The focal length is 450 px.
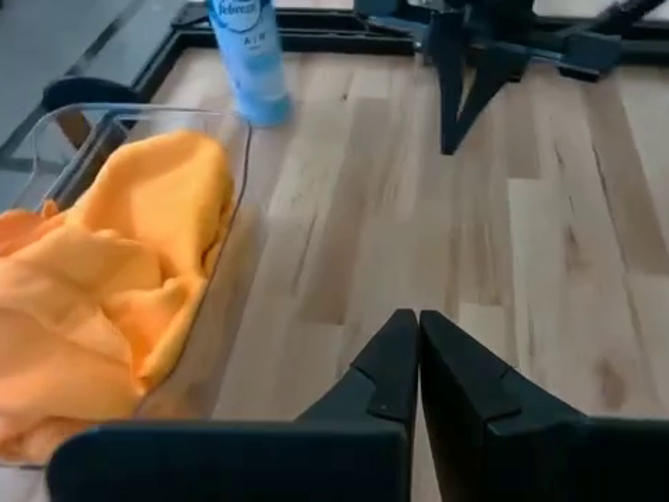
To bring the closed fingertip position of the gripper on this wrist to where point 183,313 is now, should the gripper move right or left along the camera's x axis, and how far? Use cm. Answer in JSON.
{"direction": "left", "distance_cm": 10.7}

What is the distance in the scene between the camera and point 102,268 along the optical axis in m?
0.290

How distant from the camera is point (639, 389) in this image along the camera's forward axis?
298mm

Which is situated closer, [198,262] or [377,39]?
[198,262]

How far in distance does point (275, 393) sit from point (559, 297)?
23.4 centimetres

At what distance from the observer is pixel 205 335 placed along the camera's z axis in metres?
0.313

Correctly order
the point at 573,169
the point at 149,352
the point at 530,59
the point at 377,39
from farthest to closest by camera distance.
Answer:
1. the point at 377,39
2. the point at 573,169
3. the point at 530,59
4. the point at 149,352

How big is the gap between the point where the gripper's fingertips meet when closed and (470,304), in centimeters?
26.2

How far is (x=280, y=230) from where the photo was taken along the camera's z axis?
0.420 m

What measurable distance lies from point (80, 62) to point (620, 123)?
8.292 feet

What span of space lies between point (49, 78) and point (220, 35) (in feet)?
7.448

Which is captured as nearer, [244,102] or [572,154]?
[572,154]

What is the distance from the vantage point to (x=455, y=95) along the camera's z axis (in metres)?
0.319

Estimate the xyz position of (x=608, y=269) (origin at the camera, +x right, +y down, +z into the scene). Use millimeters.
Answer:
(230, 16, 356)

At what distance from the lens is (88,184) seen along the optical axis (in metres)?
0.478

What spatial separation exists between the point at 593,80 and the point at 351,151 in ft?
0.766

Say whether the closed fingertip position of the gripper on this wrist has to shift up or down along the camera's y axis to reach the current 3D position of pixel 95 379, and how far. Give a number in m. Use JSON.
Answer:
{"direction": "down", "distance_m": 0.050}

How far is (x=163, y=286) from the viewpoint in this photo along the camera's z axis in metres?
0.280

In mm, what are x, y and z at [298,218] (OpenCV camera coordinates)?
(-32, -30, 426)

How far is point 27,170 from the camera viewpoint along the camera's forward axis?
6.072ft

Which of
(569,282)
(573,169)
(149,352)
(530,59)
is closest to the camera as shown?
(149,352)

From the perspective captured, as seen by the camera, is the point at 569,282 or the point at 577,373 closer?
the point at 577,373

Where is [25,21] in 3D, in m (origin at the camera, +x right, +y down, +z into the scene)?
(-1.663, -1.243, 2.616)

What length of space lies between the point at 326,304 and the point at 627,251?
262mm

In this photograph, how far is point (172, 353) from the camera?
9.92 inches

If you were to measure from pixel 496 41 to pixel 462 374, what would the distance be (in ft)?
0.987

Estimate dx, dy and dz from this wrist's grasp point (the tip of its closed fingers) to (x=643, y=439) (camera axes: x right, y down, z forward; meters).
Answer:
(0.003, -0.005, -0.075)
